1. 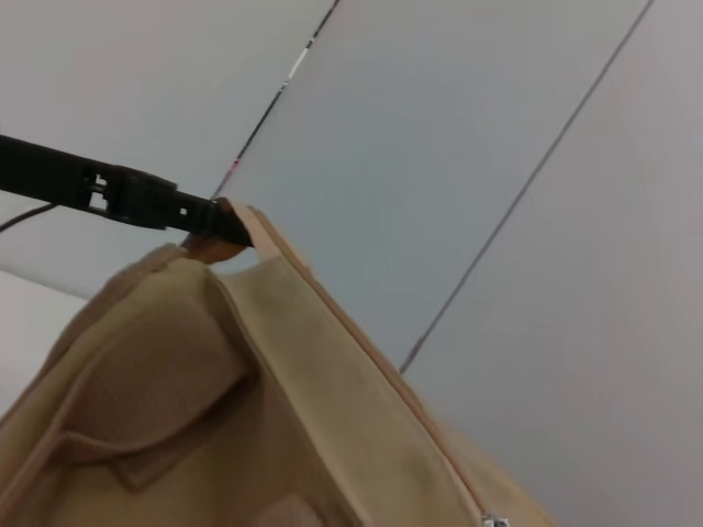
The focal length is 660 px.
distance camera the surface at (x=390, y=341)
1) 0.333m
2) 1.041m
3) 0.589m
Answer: 3)
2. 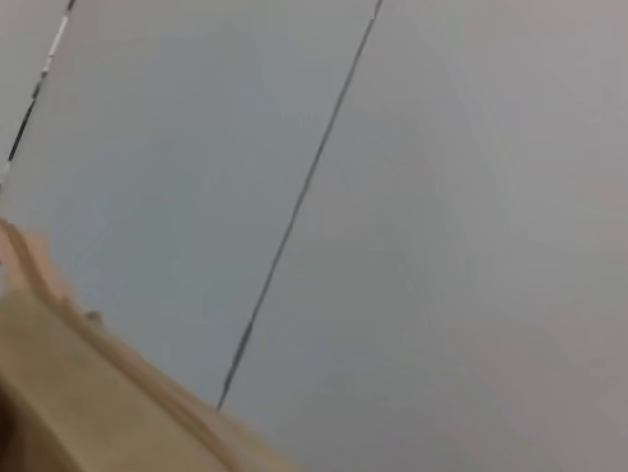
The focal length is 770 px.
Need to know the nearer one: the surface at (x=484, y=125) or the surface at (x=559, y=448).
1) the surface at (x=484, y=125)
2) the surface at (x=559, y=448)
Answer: 2)
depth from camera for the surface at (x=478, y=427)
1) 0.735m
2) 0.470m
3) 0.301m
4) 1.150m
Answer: 2)
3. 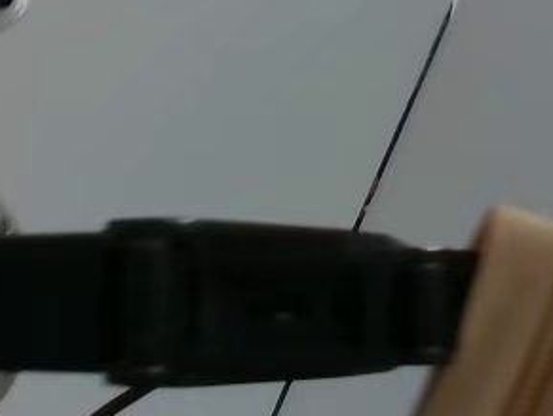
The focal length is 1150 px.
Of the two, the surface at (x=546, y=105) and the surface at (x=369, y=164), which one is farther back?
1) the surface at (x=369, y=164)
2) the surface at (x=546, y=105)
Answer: 1)
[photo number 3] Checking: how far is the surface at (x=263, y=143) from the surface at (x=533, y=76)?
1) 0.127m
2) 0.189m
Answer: 2)
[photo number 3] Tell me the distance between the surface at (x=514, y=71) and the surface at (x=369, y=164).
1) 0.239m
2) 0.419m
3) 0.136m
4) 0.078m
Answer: 3)
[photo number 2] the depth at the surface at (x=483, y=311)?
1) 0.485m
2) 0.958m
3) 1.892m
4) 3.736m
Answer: 1)
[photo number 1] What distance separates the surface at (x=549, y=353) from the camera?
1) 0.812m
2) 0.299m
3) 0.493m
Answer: 3)
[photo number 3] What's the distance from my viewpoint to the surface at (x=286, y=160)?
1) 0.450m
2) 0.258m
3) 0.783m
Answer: 3)
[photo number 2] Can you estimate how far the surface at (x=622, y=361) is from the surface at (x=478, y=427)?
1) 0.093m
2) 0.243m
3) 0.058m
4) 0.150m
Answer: 1)
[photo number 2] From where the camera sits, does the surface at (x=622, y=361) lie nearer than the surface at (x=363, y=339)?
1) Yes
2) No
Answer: 1)
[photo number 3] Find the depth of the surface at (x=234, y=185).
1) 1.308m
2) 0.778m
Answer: 2)
